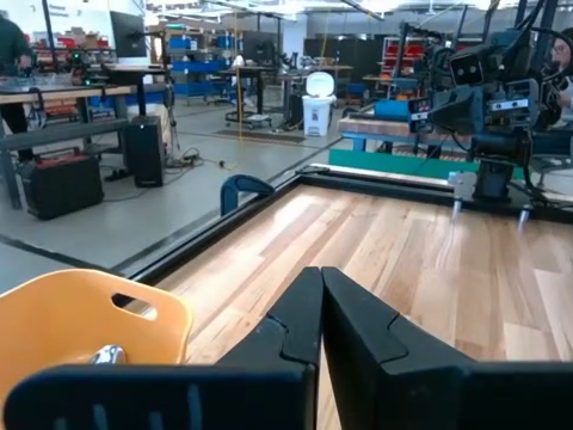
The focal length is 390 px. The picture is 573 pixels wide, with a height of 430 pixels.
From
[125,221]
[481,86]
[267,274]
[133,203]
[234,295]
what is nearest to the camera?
[234,295]

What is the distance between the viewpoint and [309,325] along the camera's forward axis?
0.069 metres

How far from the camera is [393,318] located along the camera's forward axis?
73 millimetres

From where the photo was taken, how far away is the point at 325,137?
18.365 ft

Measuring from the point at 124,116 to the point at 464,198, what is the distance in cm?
406.4

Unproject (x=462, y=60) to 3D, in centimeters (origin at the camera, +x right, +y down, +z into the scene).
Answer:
(24.9, -21.9, 54.4)

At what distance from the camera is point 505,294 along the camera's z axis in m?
0.438

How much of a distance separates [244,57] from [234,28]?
0.399 m

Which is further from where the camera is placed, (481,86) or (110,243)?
(110,243)

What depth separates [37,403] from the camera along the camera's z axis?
35mm

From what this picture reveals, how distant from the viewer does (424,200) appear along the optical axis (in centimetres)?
73.1

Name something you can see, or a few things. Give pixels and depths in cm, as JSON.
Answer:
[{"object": "spoon bowl", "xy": [108, 354], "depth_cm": 30.4}, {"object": "yellow bin", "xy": [47, 329], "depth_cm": 30.6}]

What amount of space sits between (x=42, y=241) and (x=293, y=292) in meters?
2.915

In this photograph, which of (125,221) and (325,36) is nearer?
(125,221)

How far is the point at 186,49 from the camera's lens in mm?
5392

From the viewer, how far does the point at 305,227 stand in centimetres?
61.2

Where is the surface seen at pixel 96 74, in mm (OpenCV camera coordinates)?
(-1895, -1397, 3834)

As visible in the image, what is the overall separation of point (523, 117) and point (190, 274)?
1.516 ft
